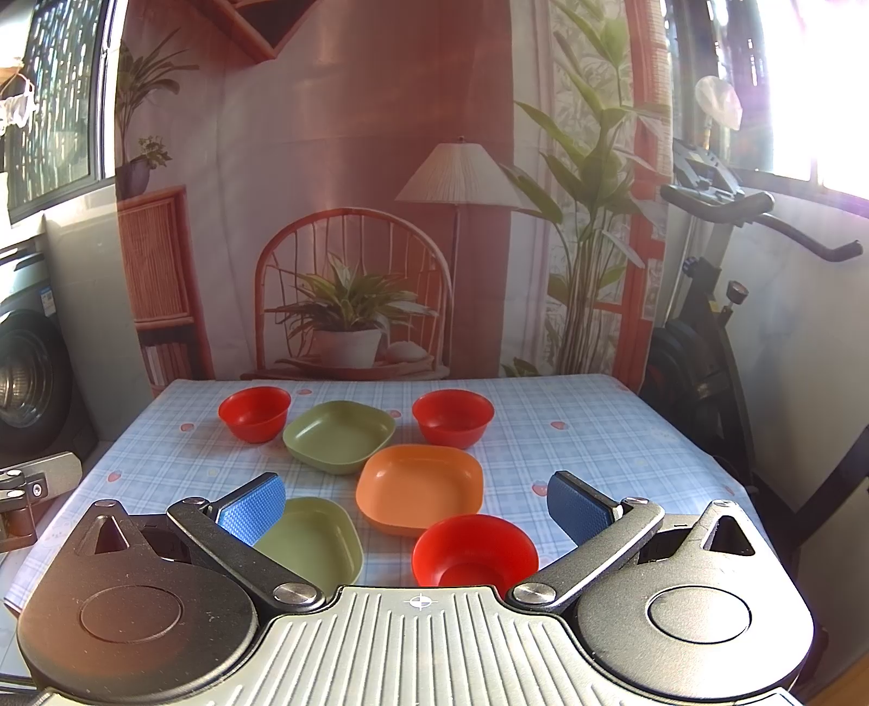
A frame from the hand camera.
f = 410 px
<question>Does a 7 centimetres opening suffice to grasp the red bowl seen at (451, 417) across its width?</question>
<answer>no</answer>
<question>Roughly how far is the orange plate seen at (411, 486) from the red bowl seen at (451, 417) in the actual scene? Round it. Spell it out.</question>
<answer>sixteen centimetres</answer>
